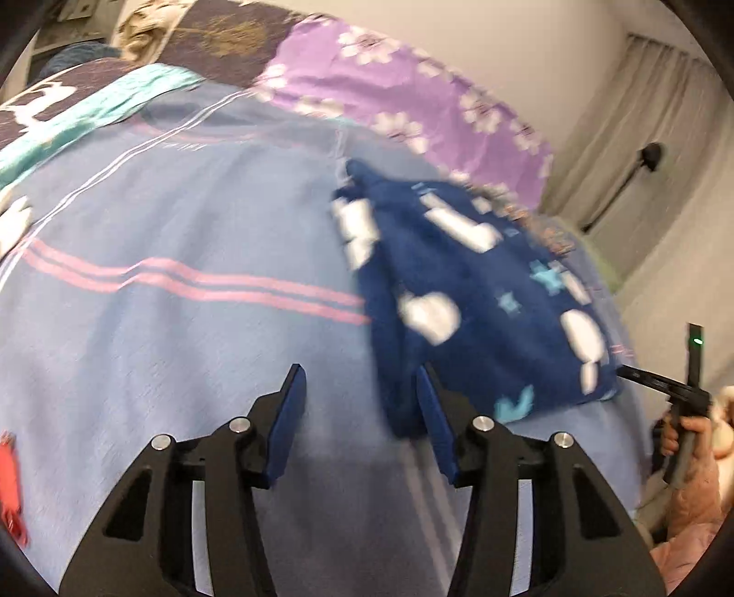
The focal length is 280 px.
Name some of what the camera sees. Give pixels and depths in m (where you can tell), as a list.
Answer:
- purple flowered pillow (404, 92): 0.908 m
- folded navy fleece garment (482, 294)
- blue bedspread (161, 230): 0.163 m

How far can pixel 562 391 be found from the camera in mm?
157

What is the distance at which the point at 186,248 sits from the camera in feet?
0.530

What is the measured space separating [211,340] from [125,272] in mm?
78

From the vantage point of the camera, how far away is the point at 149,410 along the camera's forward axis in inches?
3.56

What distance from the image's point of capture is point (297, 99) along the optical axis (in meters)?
0.796

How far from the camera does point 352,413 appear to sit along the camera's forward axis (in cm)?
13.3

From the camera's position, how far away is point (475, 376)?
141 millimetres

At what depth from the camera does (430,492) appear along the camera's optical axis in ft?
0.382

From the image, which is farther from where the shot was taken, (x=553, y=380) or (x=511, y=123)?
(x=511, y=123)

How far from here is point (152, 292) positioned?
12.8 cm

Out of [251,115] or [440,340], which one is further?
[251,115]

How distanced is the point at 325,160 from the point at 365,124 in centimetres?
70.6

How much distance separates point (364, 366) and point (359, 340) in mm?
17

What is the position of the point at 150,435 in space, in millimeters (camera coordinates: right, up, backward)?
(-91, -58, -84)

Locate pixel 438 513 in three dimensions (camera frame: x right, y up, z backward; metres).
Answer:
(0.038, -0.109, -0.109)

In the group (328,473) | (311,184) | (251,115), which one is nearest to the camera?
(328,473)

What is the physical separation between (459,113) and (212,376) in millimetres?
1313
